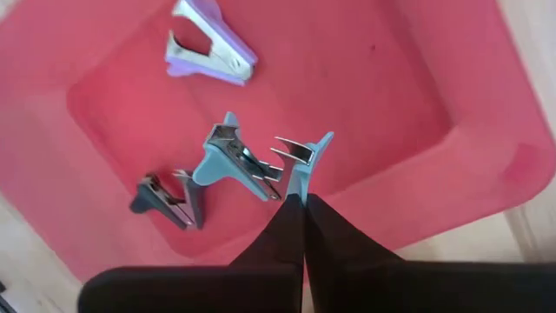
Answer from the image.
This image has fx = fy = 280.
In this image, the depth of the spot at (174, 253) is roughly 24 cm.
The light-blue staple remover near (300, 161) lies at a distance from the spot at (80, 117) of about 20 cm.
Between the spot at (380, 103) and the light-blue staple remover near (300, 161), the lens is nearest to the light-blue staple remover near (300, 161).
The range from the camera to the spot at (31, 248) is 27 cm.
